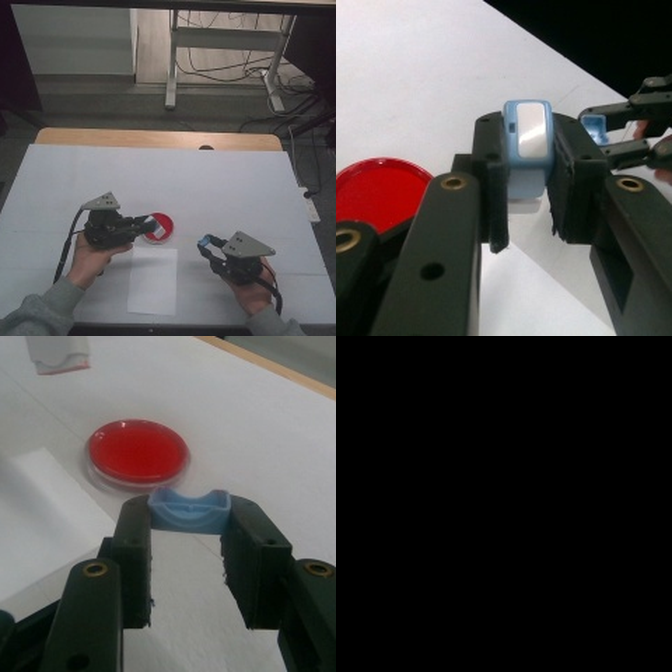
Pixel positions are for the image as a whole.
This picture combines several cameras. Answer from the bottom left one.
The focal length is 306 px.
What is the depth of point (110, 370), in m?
0.353
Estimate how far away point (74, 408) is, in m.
0.287
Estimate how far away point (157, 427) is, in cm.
25.2
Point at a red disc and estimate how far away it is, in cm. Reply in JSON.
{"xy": [139, 449], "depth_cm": 23.4}
